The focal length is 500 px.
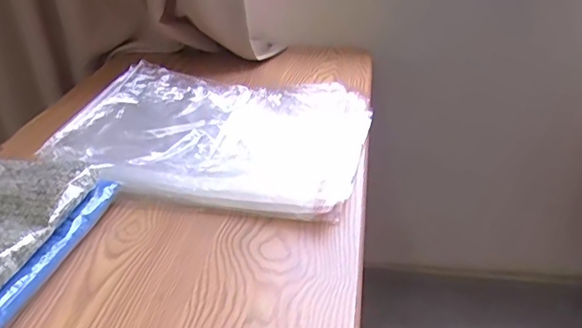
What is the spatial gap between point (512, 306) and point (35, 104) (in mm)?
1397

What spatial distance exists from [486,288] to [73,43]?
1.288 meters

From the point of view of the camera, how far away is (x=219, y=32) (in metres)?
1.053

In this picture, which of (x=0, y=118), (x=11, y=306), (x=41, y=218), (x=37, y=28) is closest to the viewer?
(x=11, y=306)

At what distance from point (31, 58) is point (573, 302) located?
153.2cm

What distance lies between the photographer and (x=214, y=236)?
0.592 m

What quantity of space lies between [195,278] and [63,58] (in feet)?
2.806

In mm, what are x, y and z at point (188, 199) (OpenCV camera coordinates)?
(-131, 45, 644)

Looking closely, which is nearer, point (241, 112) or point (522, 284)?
point (241, 112)

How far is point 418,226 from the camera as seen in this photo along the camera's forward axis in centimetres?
144.6

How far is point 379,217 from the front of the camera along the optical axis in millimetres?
1482

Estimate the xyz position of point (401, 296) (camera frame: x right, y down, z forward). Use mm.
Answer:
(341, 409, 1548)

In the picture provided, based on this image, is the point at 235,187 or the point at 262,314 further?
the point at 235,187

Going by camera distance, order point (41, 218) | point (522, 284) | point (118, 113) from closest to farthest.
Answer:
point (41, 218), point (118, 113), point (522, 284)

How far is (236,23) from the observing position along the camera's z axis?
1.015 m

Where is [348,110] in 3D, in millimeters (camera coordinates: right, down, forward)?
(93, -85, 806)

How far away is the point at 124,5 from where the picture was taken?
43.57 inches

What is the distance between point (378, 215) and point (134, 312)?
1063mm

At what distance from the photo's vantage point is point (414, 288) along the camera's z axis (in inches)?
60.00

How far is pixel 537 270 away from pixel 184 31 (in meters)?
1.169

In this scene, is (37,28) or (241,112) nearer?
(241,112)

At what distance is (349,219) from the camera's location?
24.28 inches

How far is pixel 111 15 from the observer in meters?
1.142
